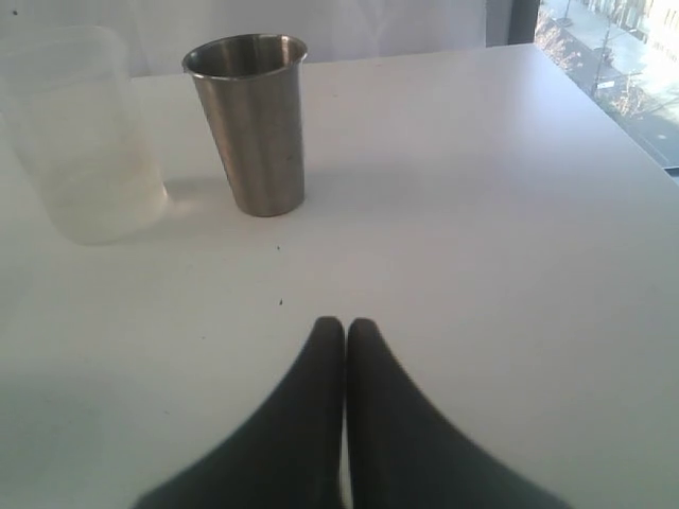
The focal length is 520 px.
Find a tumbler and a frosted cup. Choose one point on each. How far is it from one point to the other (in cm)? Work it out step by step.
Tumbler: pixel (249, 122), depth ≈ 36.7 cm
Frosted cup: pixel (84, 133), depth ≈ 37.0 cm
Offset in the image plane ≈ 11.6 cm
Depth offset = 37.0 - 36.7 = 0.3 cm
Straight-line distance = √(offset in the image plane² + depth offset²) = √(11.6² + 0.3²) = 11.6 cm
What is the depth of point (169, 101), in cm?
66.0
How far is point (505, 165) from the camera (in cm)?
46.5
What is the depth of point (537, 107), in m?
0.554
